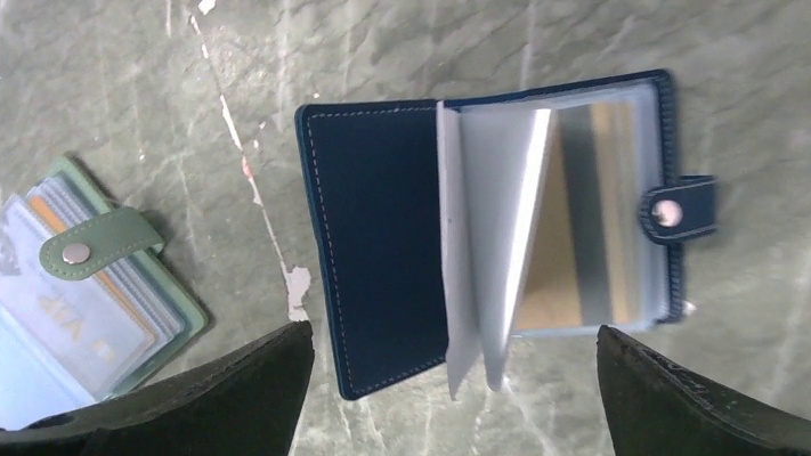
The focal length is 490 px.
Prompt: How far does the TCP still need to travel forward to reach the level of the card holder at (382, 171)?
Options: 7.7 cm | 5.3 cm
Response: 5.3 cm

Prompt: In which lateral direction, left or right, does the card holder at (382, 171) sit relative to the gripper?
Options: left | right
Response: left

